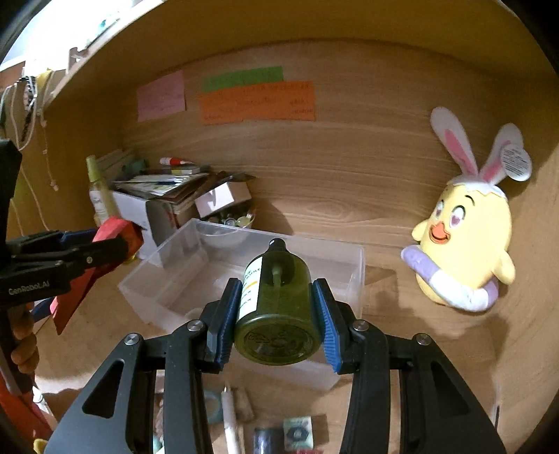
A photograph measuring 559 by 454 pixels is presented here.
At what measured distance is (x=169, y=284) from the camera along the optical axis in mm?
278

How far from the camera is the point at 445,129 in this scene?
0.681 feet

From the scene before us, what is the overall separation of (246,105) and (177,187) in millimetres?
173

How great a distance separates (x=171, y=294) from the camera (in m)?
0.28

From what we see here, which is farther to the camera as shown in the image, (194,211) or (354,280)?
(194,211)

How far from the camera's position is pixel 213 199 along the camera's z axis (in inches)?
13.23

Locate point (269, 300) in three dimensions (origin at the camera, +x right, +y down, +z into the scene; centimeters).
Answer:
(-0.2, 2.9, 8.9)

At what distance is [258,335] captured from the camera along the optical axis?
84 millimetres

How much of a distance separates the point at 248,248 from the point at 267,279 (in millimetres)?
214

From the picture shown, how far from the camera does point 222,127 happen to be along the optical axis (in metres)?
0.34

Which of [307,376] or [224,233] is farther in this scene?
[224,233]

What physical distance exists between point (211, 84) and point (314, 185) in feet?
0.84

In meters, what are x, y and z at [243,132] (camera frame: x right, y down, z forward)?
(-0.053, -0.168, 0.337)

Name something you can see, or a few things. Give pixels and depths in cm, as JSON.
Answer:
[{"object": "dark green bottle", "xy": [275, 297], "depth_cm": 9.0}]

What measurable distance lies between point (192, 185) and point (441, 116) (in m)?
0.41

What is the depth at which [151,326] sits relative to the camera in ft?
0.80

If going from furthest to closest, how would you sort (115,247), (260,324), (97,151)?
(97,151), (115,247), (260,324)

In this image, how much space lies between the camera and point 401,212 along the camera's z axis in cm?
32.2
